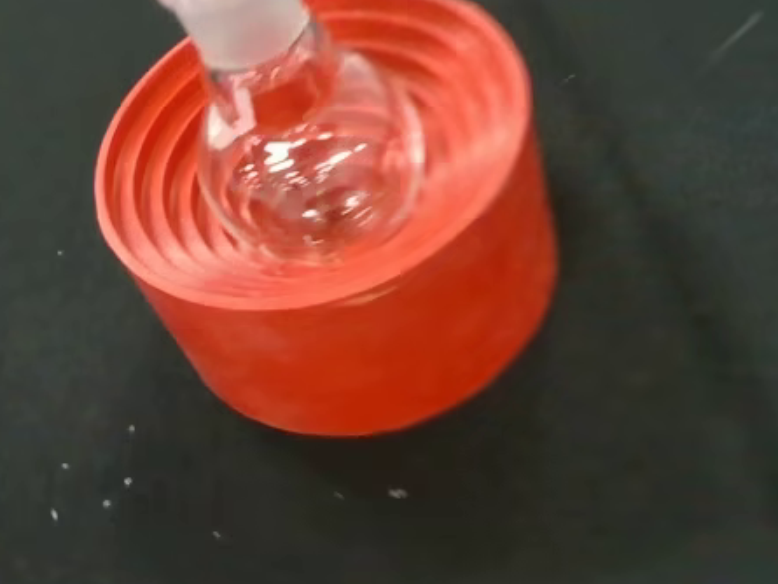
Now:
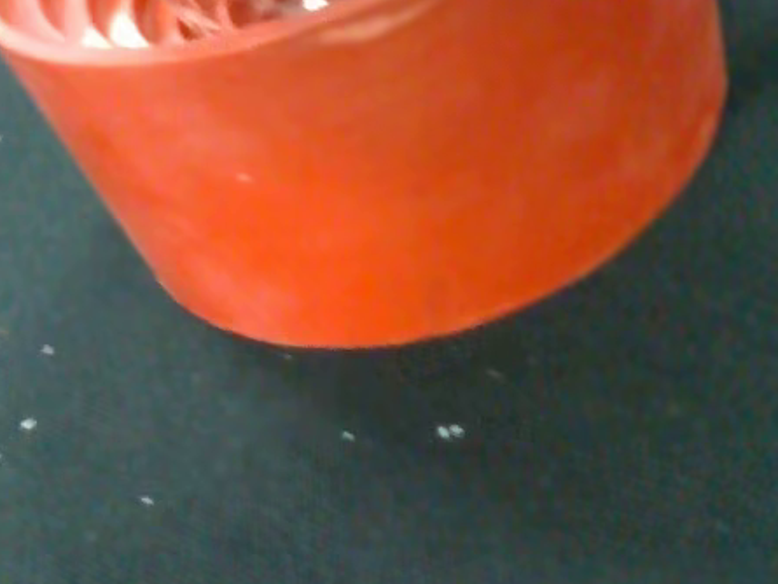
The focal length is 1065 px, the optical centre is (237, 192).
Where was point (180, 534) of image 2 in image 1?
[240, 555]
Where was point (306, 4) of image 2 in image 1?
[308, 239]
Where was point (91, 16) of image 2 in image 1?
[170, 229]
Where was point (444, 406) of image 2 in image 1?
[393, 477]
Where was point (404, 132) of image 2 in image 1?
[378, 340]
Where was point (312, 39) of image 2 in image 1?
[334, 305]
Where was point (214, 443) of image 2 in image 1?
[254, 497]
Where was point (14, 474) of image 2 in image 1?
[125, 517]
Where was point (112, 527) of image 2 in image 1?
[196, 550]
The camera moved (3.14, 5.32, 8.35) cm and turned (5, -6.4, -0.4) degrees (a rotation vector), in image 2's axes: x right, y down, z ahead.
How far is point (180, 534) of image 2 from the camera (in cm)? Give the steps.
Same point in image 1: (240, 555)
Lens distortion: small
With the camera's turn undone = (240, 555) rotated by (-5, 6.4, 0.4) degrees = (359, 666)
Shift in x = 359 − 180 = 179 px
Pixels from centre = 359 − 237 = 122 px
Depth = (focal length × move right − pixels from centre × move ahead) ÷ shift = (1065 × 3.14 − 122 × 8.35) ÷ 179 = (3344.1 − 1018.7) ÷ 179 = 2325.4 ÷ 179 = 13.0 cm
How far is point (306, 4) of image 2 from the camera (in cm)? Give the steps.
Same point in image 1: (308, 239)
Lens distortion: small
With the camera's turn undone = (308, 239) rotated by (-5, 6.4, 0.4) degrees = (429, 335)
Shift in y = 335 − 4 = 331 px
Pixels from centre = 335 − 192 = 143 px
Depth = (focal length × move down − pixels from centre × move ahead) ÷ shift = (1065 × 5.32 − 143 × 8.35) ÷ 331 = (5665.8 − 1194.05) ÷ 331 = 4471.75 ÷ 331 = 13.5 cm
